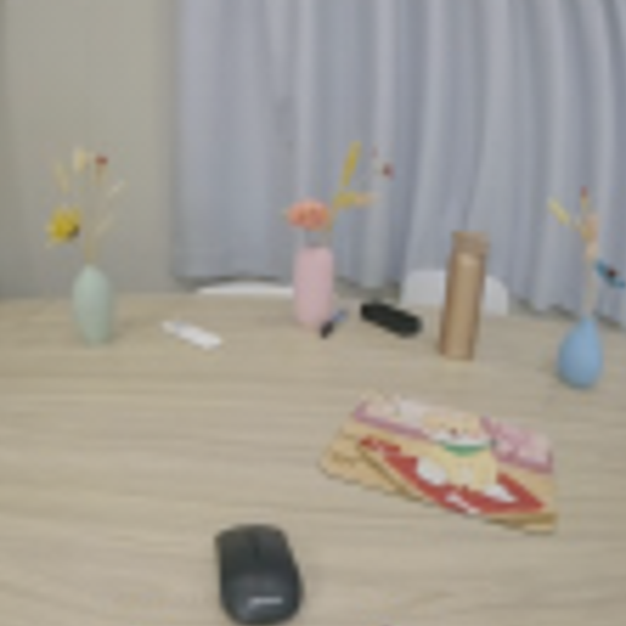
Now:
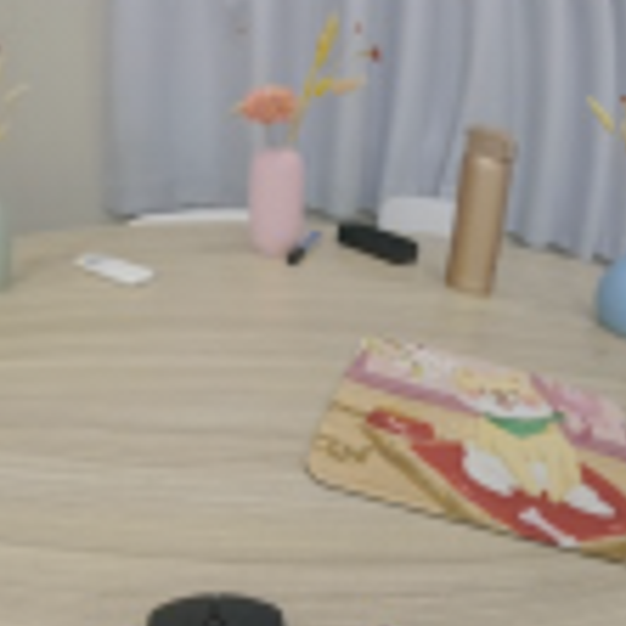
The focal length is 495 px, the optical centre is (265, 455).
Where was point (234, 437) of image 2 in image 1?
[278, 449]
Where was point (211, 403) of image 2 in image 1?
[265, 430]
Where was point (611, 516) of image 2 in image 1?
[513, 501]
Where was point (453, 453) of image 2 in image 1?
[411, 462]
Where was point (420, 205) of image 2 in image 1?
[436, 277]
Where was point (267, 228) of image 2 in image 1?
[306, 308]
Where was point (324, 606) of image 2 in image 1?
[322, 530]
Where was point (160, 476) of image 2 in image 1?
[235, 467]
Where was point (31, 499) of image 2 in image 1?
[159, 476]
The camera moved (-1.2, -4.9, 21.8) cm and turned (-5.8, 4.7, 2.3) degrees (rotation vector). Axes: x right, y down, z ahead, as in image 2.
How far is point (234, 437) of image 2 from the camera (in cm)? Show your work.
Same point in image 1: (278, 449)
Lens distortion: small
Corrected for the turn = (278, 449) rotated by (5.8, -4.7, -2.3) degrees = (236, 399)
Shift in y = 399 − 437 = -38 px
Pixels from centre = 399 − 455 = -56 px
Depth = (focal length × move down − pixels from centre × move ahead) ÷ shift = (495 × (-4.9) − (-56) × 21.8) ÷ (-38) = (-2425.5 − (-1220.8)) ÷ (-38) = -1204.7 ÷ (-38) = 31.7 cm
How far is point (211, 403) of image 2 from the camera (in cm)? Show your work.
Same point in image 1: (265, 430)
Lens distortion: small
Corrected for the turn = (265, 430) rotated by (5.8, -4.7, -2.3) degrees = (222, 380)
Shift in y = 380 − 403 = -23 px
Pixels from centre = 380 − 455 = -75 px
Depth = (focal length × move down − pixels from centre × move ahead) ÷ shift = (495 × (-4.9) − (-75) × 21.8) ÷ (-23) = (-2425.5 − (-1635)) ÷ (-23) = -790.5 ÷ (-23) = 34.4 cm
